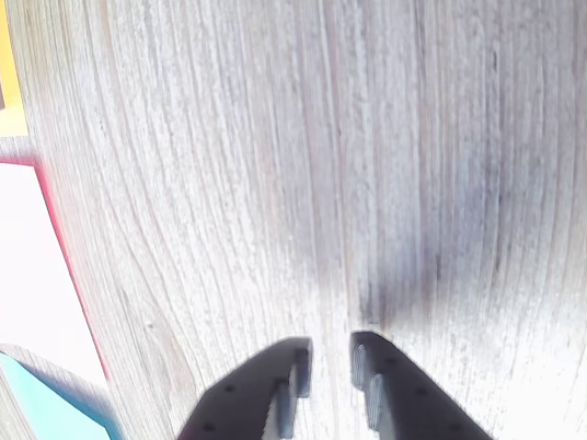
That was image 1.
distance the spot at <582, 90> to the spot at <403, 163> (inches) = 2.1
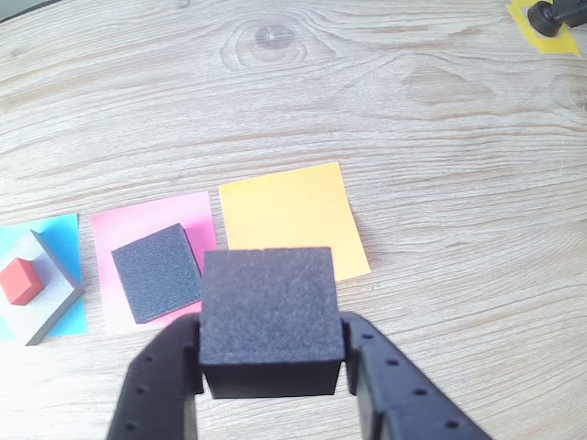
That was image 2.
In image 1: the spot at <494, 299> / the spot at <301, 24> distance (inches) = 4.9
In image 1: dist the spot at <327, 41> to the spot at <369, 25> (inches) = 0.6
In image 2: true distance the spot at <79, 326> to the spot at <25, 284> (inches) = 2.4
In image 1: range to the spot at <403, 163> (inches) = 3.9
